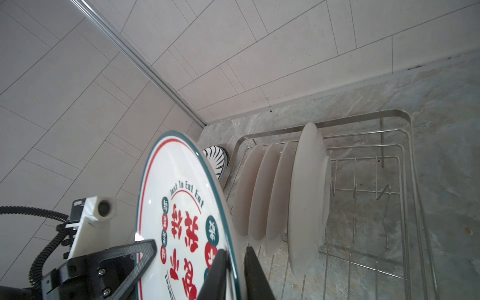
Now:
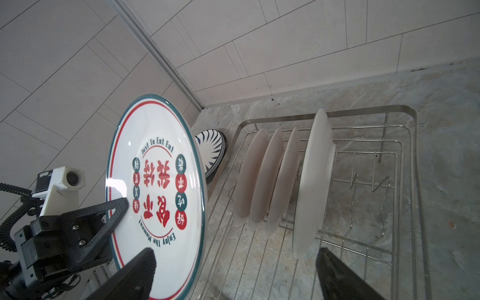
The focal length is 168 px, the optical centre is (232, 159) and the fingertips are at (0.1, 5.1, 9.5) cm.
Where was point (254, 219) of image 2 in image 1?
[255, 237]
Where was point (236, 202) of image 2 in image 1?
[236, 219]
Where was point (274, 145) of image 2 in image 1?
[269, 159]
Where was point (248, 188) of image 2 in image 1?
[245, 206]
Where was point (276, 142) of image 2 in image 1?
[271, 156]
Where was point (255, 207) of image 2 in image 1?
[254, 224]
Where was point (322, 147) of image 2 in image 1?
[311, 163]
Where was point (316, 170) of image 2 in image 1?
[307, 188]
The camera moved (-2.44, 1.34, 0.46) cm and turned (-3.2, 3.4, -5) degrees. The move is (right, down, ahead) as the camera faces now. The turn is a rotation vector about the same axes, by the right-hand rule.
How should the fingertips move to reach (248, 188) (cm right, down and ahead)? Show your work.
Match in image 1: (245, 206)
Lens distortion: small
Corrected for the turn = (245, 206) rotated by (3.2, -3.4, 5) degrees = (231, 196)
Disparity in x = 231 − 248 = -17 px
Pixels from centre = 231 − 232 = -1 px
Depth = (focal length × move right − pixels from centre × move ahead) ÷ disparity = (168 × (-2.44) − (-1) × 0.46) ÷ (-17) = (-409.92 − (-0.46)) ÷ (-17) = -409.46 ÷ (-17) = 24.1 cm
Right of the camera ≈ 2.3 cm
Down from the camera ≈ 3.9 cm
From the fingertips = (right, down, depth) − fingertips = (2.3, 3.9, 24.1) − (0.1, 5.1, 9.5) = (2.2, -1.2, 14.6) cm
Between the fingers? no
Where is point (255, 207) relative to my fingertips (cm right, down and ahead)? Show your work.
Match in image 1: (254, 224)
Lens distortion: small
Corrected for the turn = (254, 224) rotated by (3.2, -3.4, 5) degrees = (238, 214)
Disparity in x = 238 − 255 = -17 px
Pixels from centre = 238 − 232 = 6 px
Depth = (focal length × move right − pixels from centre × move ahead) ÷ disparity = (168 × (-2.44) − 6 × 0.46) ÷ (-17) = (-409.92 − 2.76) ÷ (-17) = -412.68 ÷ (-17) = 24.3 cm
Right of the camera ≈ 3.3 cm
Down from the camera ≈ 6.5 cm
From the fingertips = (right, down, depth) − fingertips = (3.3, 6.5, 24.3) − (0.1, 5.1, 9.5) = (3.2, 1.4, 14.8) cm
Between the fingers? no
